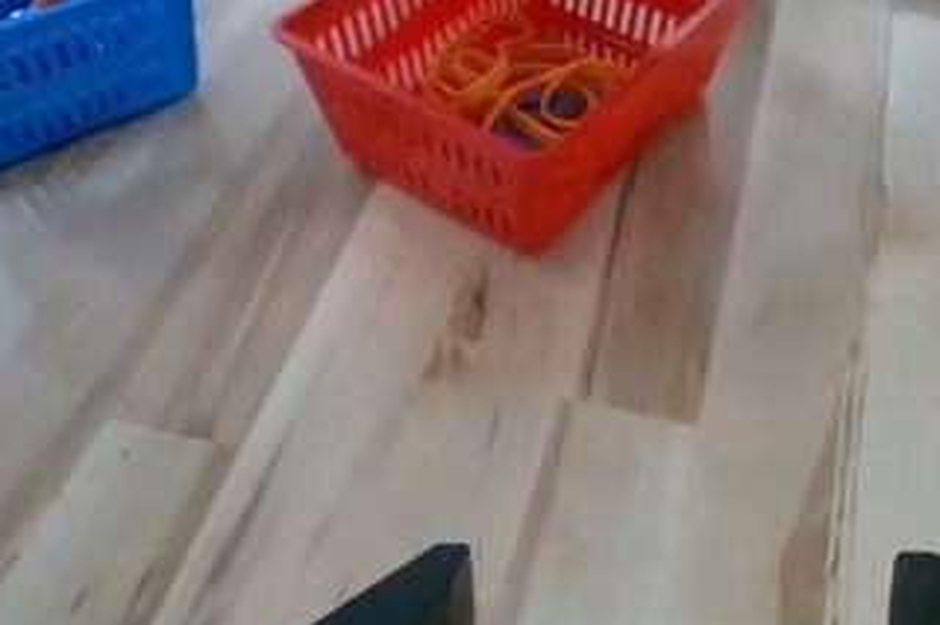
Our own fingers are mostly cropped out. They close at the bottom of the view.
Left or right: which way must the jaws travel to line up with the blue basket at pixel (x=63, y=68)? left
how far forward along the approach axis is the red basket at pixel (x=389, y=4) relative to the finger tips 0.288 metres
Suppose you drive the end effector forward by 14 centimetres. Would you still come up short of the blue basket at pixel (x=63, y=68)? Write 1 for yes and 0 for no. 1
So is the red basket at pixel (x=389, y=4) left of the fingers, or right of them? left
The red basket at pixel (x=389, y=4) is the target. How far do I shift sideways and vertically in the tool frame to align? 0.087 metres left, then 0.088 metres up
